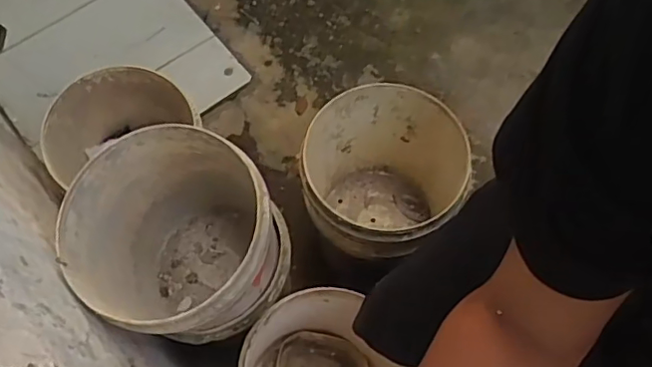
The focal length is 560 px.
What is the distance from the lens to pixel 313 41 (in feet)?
5.847

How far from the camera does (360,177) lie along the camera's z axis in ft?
4.762

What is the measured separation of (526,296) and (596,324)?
4.9 cm

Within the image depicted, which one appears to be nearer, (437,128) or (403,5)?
(437,128)

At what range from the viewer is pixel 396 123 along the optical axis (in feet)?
4.065

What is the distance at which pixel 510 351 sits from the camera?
0.386 m

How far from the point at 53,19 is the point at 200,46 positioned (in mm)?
494

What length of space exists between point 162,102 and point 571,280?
4.075 ft

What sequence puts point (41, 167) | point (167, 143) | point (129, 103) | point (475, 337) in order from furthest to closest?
point (129, 103) > point (41, 167) > point (167, 143) > point (475, 337)

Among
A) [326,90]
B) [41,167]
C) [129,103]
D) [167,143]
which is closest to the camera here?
[167,143]

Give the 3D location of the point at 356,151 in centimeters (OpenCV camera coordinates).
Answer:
(7.2, -7.7, 133.1)

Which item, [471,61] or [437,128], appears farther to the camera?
[471,61]

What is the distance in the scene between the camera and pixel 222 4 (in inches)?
71.52

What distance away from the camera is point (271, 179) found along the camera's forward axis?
5.138ft

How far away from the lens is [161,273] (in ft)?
3.945

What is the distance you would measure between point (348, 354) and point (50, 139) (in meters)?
0.833

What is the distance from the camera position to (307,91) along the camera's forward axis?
5.583 feet

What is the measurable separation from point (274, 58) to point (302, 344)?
875mm

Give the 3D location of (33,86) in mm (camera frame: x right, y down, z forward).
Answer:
(-866, -288, 1658)

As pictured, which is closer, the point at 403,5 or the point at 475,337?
the point at 475,337

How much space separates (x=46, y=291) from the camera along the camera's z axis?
2.376 ft

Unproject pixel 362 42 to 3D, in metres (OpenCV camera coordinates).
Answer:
(0.116, -0.450, 1.787)

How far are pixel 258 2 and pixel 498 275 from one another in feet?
5.298
